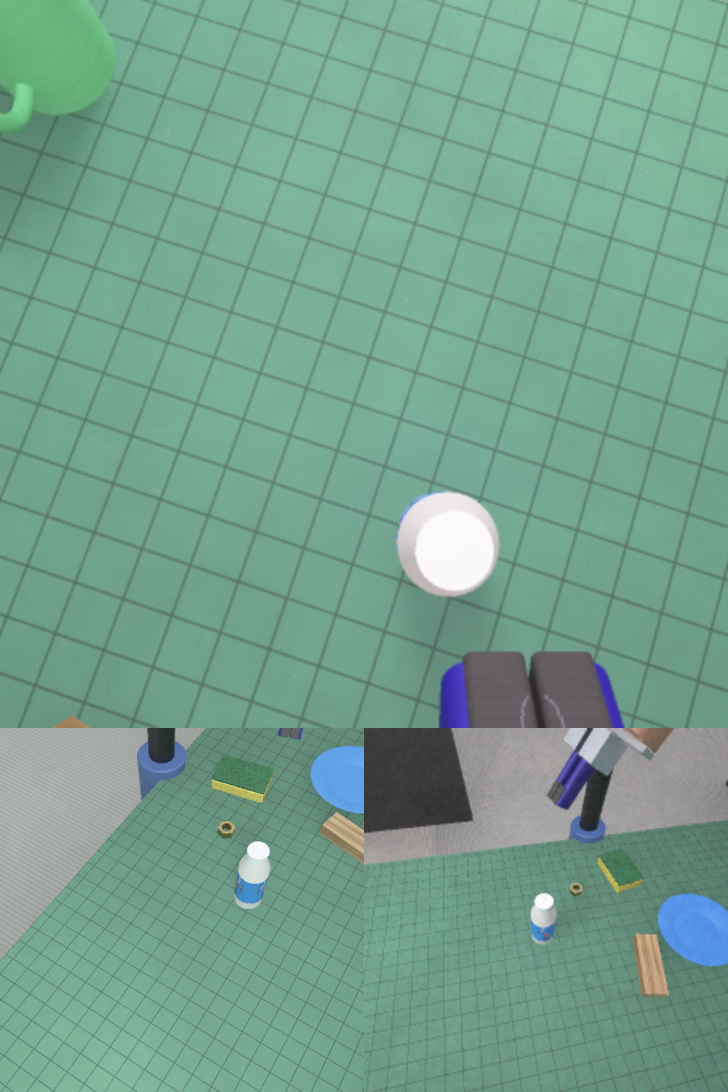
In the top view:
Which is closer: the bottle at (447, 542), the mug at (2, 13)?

It looks like the bottle is nearer.

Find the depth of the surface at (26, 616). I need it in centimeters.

41 cm, roughly.

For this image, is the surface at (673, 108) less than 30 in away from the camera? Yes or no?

Yes.

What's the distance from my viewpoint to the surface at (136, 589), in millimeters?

Around 407 mm.

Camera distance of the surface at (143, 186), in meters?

0.45 m or so.

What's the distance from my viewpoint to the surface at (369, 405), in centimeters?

Estimated at 42 cm.

